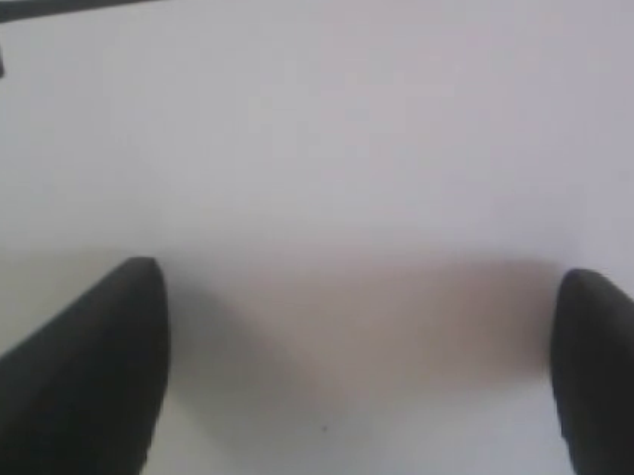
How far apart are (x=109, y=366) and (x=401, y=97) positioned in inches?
2.32

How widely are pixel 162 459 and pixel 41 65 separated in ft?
0.23

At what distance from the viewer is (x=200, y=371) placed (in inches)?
5.17

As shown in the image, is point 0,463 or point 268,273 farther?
point 268,273

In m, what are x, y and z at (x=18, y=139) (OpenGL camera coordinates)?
(-0.048, 0.016, -0.123)

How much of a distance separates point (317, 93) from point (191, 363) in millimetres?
51

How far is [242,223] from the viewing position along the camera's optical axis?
125 mm

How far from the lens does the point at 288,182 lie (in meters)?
0.12

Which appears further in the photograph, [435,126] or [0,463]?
[435,126]

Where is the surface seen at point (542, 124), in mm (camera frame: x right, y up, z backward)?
(37, 18, -119)

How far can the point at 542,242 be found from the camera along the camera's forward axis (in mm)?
124

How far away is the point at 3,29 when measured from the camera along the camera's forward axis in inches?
4.67

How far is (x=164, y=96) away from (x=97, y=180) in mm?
18

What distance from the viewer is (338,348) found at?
0.425 ft

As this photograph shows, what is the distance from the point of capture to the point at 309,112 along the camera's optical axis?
120mm

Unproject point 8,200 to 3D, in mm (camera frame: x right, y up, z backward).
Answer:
(-50, 6, -125)

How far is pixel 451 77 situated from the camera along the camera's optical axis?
118 mm

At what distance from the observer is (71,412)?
8.9cm

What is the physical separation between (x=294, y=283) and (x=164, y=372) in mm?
25

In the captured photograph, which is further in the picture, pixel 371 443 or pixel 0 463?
pixel 371 443

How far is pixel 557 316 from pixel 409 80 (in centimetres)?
4.5
